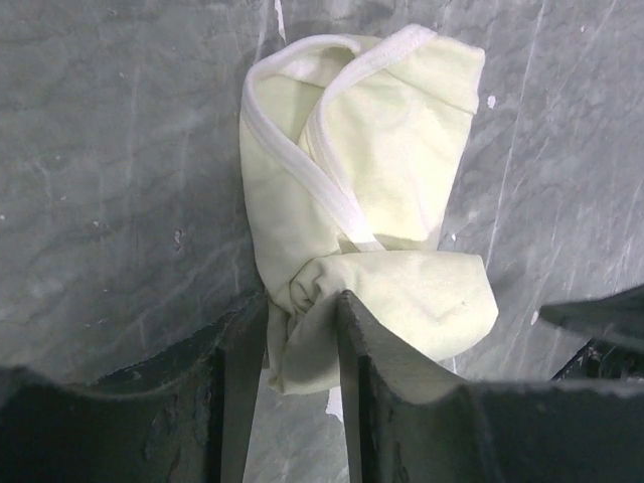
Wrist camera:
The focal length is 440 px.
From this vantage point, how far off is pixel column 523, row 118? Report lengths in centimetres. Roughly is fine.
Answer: The camera is 24 centimetres from pixel column 523, row 118.
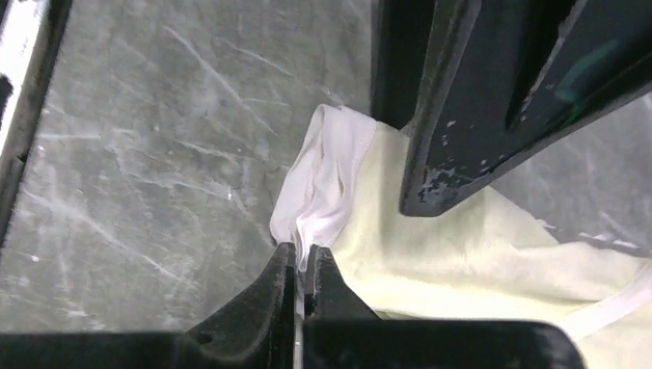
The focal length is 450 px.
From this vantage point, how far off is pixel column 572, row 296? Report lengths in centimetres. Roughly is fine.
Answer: The camera is 19 centimetres from pixel column 572, row 296.
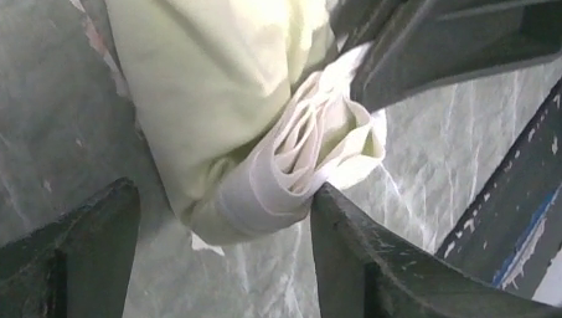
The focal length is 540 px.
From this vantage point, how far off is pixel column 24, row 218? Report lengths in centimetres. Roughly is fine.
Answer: The camera is 13 centimetres from pixel column 24, row 218.
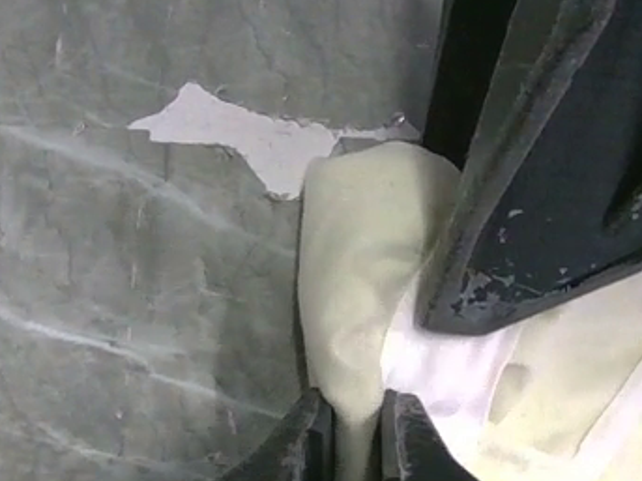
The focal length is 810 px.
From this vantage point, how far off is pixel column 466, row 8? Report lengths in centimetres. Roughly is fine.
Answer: The camera is 14 centimetres from pixel column 466, row 8.
